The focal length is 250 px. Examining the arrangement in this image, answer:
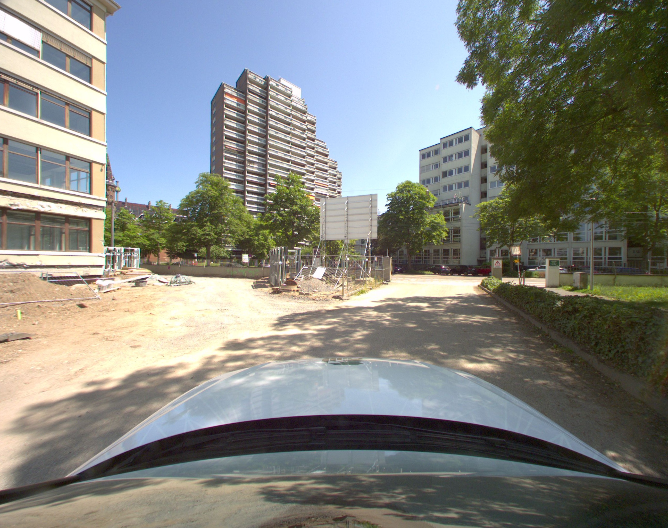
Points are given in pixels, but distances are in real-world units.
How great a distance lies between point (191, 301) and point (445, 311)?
32.2 feet

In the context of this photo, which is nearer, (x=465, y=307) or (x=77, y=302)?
(x=465, y=307)

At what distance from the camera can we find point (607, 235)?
117 ft

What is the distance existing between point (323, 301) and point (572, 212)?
1169 cm

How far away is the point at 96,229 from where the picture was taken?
741 inches

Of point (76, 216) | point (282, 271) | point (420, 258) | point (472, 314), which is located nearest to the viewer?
point (472, 314)

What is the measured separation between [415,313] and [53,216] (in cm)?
2459

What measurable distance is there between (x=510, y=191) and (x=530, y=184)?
432 mm

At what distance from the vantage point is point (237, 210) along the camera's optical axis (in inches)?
1308

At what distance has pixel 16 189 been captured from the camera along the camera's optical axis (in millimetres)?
15258

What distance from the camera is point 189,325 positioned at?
257 inches

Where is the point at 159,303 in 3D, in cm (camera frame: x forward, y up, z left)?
(1017, -162, 727)

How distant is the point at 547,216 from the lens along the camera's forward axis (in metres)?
9.75

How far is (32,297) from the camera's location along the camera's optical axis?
8.59 metres

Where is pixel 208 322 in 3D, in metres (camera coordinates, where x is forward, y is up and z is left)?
(6.92, -1.65, 3.60)

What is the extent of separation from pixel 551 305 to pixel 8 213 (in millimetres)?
26726

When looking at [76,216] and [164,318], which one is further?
[76,216]

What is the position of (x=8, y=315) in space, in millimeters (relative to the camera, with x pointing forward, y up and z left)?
(6712, -1407, 8874)

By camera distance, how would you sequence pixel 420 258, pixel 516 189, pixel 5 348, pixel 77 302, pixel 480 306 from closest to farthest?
1. pixel 5 348
2. pixel 516 189
3. pixel 480 306
4. pixel 77 302
5. pixel 420 258

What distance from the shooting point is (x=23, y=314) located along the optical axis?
263 inches

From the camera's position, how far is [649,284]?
1399cm

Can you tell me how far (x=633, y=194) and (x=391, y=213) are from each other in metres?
28.5

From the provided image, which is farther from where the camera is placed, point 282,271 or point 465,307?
point 282,271
